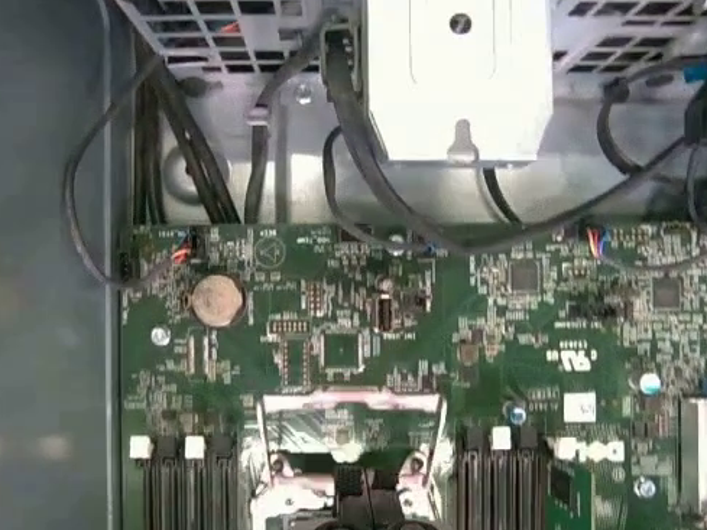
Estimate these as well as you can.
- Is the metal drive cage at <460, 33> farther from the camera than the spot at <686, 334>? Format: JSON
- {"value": false}
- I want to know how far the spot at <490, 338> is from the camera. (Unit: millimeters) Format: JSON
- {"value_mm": 232}
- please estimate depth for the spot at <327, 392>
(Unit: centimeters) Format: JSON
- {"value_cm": 23}
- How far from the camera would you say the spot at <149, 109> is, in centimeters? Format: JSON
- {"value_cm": 24}
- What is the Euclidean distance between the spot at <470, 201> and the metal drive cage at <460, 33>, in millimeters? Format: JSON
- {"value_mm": 103}
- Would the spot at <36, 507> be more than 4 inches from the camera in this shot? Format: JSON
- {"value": true}
